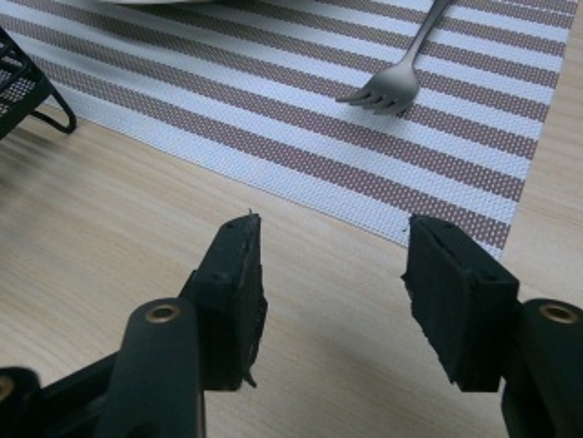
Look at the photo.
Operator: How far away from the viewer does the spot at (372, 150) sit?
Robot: 0.173 m
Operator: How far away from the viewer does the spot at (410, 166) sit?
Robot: 0.167 m
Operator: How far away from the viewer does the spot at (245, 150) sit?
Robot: 0.181 m
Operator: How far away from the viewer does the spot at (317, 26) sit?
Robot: 0.218 m
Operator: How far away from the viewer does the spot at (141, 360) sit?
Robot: 0.057 m
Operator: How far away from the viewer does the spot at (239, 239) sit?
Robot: 0.086 m
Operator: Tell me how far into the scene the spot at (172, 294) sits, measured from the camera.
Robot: 0.151 m
